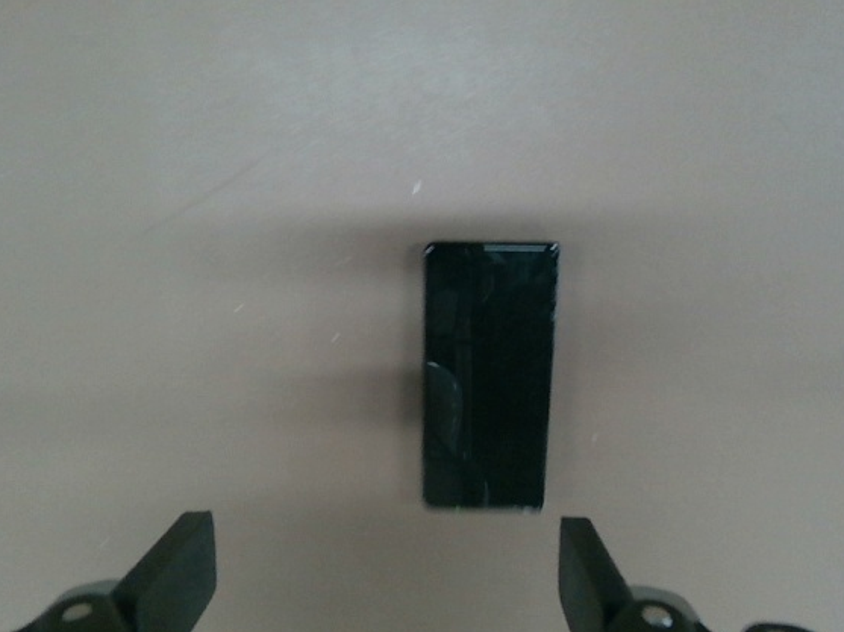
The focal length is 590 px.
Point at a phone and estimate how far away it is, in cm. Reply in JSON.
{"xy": [490, 291], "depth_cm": 31.3}
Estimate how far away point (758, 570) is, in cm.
37.2
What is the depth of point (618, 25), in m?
0.290
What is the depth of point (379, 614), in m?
0.375
